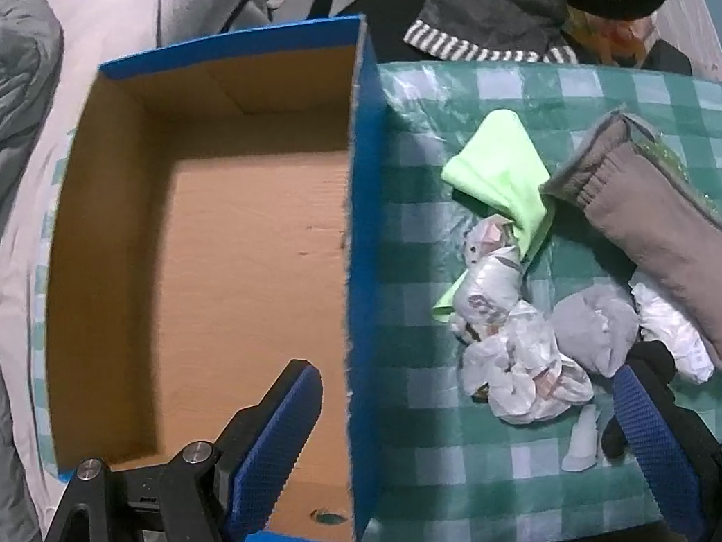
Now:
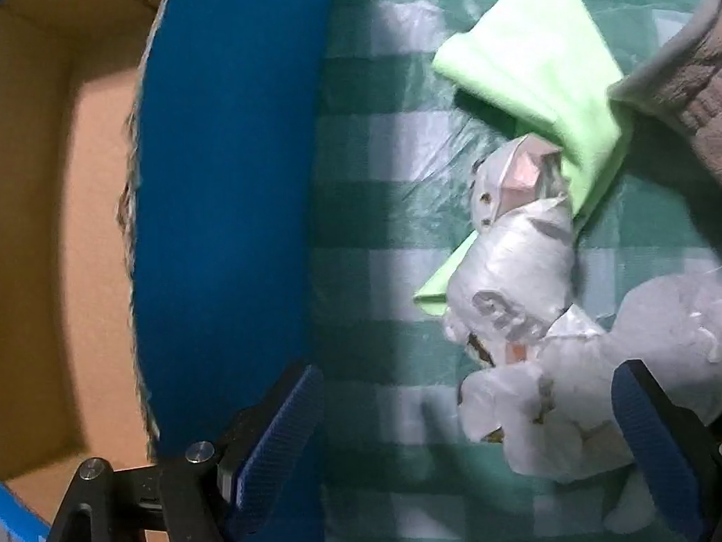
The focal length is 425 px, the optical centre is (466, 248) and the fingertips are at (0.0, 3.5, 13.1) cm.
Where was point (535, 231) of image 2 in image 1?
[501, 263]
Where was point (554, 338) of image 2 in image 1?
[512, 317]
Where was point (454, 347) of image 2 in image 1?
[457, 337]
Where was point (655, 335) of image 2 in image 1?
[572, 321]
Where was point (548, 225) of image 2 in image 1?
[507, 260]
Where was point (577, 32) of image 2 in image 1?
[522, 150]
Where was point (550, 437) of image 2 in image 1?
[515, 382]
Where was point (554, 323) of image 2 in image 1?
[512, 309]
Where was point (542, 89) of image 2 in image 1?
[502, 187]
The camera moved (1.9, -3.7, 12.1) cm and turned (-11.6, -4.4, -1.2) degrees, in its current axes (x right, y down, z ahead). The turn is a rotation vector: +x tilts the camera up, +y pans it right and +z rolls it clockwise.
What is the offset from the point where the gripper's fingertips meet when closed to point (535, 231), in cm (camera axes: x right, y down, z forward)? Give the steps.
In image 1: (501, 263)
Lens distortion: small
Without the rotation = (501, 263) rotated by (11.6, 4.4, 1.2) degrees = (536, 177)
Parallax in y = 177 - 231 = -54 px
Pixels from centre = 177 - 248 = -71 px
Depth = (focal length * move down - pixels from centre * move ahead) / parallax = (425 * (-3.7) - (-71) * 12.1) / (-54) = (-1572.5 - (-859.1)) / (-54) = -713.4 / (-54) = 13.2 cm
Right of the camera = (x - centre x) * depth / focal length = (535 - 466) * 13.2 / 425 = 2.1 cm
Down from the camera = (y - centre y) * depth / focal length = (231 - 248) * 13.2 / 425 = -0.5 cm
Offset = (right, down, depth) - fingertips = (2.1, -0.5, 13.2) - (0.0, 3.5, 13.1) = (2.1, -4.0, 0.1) cm
Between the fingers? no
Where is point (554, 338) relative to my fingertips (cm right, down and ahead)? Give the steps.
In image 1: (512, 317)
Lens distortion: small
Without the rotation = (512, 317) rotated by (11.6, 4.4, 1.2) degrees = (544, 232)
Parallax in y = 232 - 338 = -106 px
Pixels from centre = 232 - 248 = -16 px
Depth = (focal length * move down - pixels from centre * move ahead) / parallax = (425 * (-3.7) - (-16) * 12.1) / (-106) = (-1572.5 - (-193.6)) / (-106) = -1378.9 / (-106) = 13.0 cm
Right of the camera = (x - centre x) * depth / focal length = (554 - 466) * 13.0 / 425 = 2.7 cm
Down from the camera = (y - centre y) * depth / focal length = (338 - 248) * 13.0 / 425 = 2.8 cm
Offset = (right, down, depth) - fingertips = (2.7, 2.8, 13.0) - (0.0, 3.5, 13.1) = (2.7, -0.7, -0.1) cm
Between the fingers? maybe
